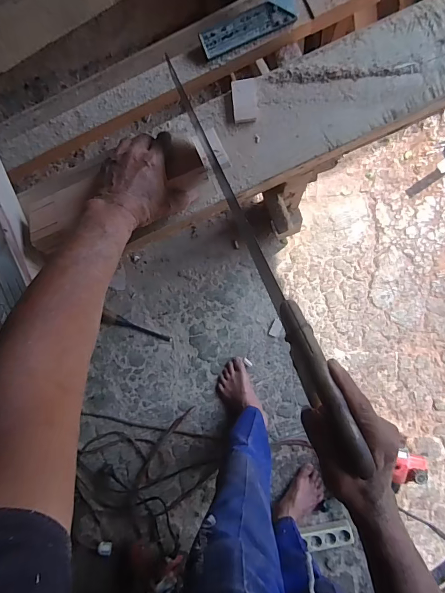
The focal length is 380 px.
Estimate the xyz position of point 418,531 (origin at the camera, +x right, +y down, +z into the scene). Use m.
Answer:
(0.604, 0.726, 1.156)

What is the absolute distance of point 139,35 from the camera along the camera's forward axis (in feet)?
3.66

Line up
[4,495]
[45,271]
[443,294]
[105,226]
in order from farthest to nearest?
1. [443,294]
2. [105,226]
3. [45,271]
4. [4,495]

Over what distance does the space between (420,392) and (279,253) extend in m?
0.62

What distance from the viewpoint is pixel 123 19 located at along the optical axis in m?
1.07

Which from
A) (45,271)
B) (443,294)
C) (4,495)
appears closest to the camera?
(4,495)

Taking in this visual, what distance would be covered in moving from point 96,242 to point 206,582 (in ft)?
1.76

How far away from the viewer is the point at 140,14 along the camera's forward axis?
1.06 metres

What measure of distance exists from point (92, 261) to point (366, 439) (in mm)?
308

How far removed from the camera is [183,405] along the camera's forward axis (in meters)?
1.22

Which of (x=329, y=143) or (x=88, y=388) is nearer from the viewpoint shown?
(x=329, y=143)

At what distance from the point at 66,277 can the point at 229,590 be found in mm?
519

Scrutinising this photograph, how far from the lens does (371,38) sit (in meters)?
0.51

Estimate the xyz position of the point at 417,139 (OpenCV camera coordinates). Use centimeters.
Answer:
(61.3, -49.4, 117.6)

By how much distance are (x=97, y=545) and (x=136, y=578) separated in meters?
0.21

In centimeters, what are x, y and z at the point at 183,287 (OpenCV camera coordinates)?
(-12.8, -3.0, 122.4)

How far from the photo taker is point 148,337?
124.0 centimetres

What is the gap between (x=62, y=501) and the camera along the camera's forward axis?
0.24m

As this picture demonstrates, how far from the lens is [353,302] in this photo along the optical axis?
1198 mm

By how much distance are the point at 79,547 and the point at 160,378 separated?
0.59 meters

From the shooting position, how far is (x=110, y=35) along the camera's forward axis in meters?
1.10

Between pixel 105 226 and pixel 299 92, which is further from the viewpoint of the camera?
pixel 299 92
